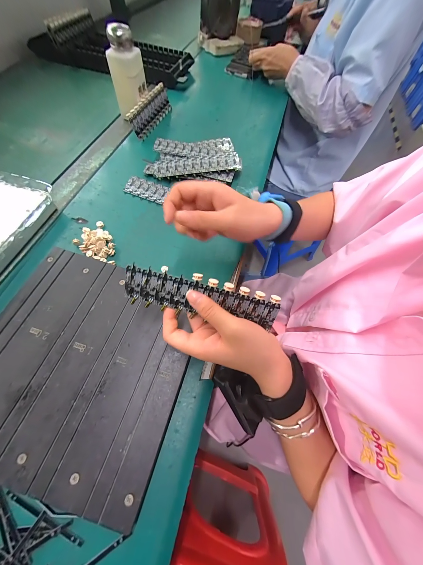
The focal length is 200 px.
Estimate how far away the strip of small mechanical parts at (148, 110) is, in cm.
41.4
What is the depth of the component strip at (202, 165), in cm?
36.4
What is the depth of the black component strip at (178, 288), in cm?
19.7
